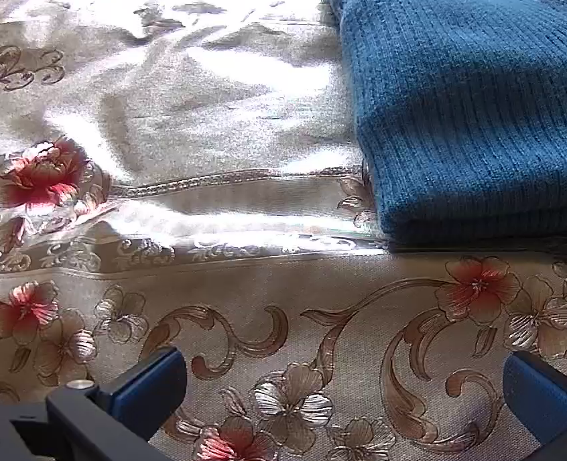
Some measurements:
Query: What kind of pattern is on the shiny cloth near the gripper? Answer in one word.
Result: Floral
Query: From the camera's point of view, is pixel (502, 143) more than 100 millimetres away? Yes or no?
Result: Yes
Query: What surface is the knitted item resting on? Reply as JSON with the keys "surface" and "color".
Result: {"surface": "shiny cloth", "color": "beige"}
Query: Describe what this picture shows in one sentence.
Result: A folded blue ribbed knit item lies on a shiny beige cloth with red and pale flowers, with two gripper fingers showing at the bottom corners.
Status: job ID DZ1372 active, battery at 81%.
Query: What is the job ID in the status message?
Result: The job ID is DZ1372.
